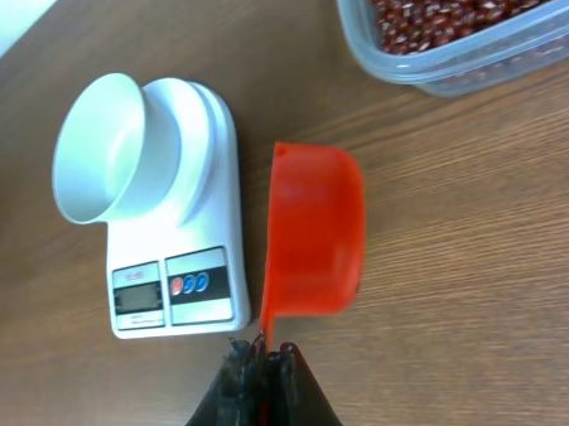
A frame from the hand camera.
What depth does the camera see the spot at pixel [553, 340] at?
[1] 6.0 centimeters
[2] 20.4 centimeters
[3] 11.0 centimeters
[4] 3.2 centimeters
[2] 20.4 centimeters
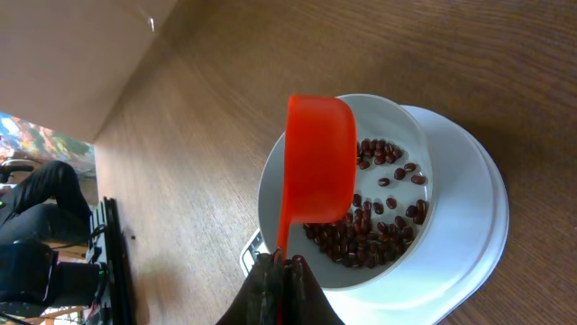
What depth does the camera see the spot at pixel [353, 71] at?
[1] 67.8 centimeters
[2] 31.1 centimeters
[2] 31.1 centimeters
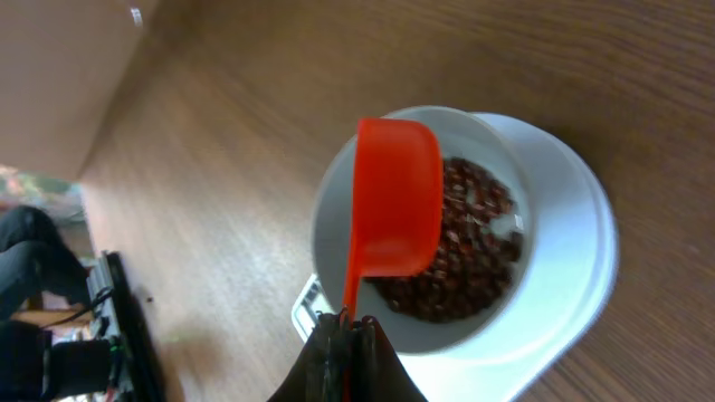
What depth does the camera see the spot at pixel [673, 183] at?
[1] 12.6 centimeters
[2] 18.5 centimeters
[2] 18.5 centimeters
